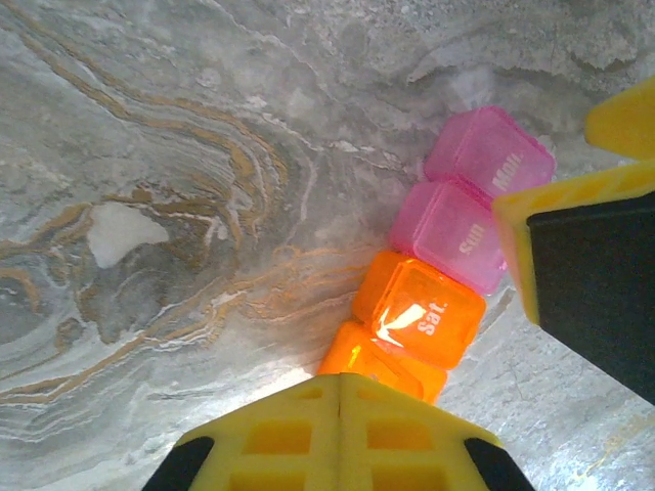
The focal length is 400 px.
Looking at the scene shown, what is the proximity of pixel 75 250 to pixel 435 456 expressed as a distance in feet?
0.364

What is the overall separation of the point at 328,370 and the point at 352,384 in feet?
0.197

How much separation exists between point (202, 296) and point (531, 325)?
14.5 cm

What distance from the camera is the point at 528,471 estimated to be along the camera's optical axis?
7.70 inches

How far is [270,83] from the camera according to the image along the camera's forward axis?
129 mm

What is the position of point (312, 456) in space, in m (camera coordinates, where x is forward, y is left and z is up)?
(0.059, 0.003, -0.031)

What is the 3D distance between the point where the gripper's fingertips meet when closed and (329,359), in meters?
0.046

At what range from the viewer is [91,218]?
0.382 feet

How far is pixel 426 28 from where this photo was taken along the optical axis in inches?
5.69

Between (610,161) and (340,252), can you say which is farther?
(610,161)

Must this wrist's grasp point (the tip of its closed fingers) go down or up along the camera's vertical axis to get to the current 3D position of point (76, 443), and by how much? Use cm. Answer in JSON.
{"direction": "down", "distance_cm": 2.6}

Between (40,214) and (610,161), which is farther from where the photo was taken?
(610,161)

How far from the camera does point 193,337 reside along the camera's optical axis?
13.1 centimetres

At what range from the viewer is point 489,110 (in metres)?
0.134

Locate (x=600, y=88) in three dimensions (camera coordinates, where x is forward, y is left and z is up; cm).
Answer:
(17.8, -12.0, 7.1)

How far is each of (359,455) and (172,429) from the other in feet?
0.321

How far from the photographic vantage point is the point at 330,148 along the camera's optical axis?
13.8cm

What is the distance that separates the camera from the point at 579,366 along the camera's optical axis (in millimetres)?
198

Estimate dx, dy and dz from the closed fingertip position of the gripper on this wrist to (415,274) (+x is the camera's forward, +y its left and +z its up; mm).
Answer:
(38, -25, 26)

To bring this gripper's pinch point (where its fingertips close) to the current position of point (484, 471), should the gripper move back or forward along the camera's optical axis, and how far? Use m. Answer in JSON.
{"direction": "back", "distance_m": 0.038}

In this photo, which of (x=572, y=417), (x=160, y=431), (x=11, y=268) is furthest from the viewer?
(x=572, y=417)

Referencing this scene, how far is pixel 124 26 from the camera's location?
11.3 centimetres

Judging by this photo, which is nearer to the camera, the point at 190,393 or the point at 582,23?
the point at 190,393

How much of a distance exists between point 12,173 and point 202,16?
69mm

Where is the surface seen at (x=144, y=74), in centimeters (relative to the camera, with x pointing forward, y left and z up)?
(11.6, 5.5, 5.0)

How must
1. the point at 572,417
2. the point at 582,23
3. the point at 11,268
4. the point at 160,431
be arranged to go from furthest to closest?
the point at 572,417 > the point at 582,23 > the point at 160,431 > the point at 11,268

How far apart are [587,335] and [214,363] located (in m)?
0.112
